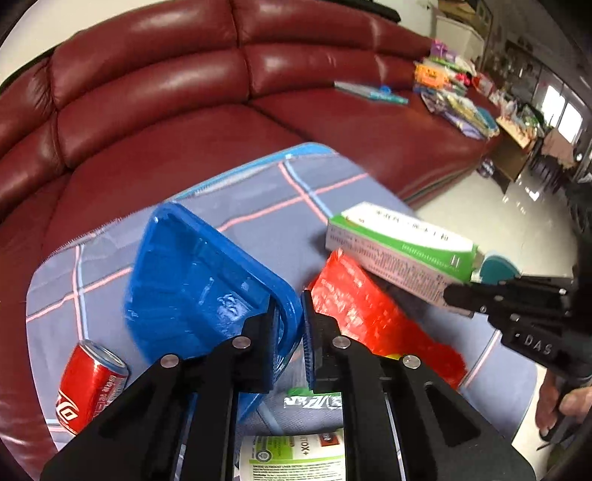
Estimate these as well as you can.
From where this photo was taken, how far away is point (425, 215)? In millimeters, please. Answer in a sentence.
The estimated depth of point (425, 215) from the camera is 1007 mm.
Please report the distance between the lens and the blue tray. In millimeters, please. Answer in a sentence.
The range from the camera to the blue tray is 189 mm.
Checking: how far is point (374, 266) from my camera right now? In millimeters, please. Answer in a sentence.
The depth at point (374, 266) is 205 mm.
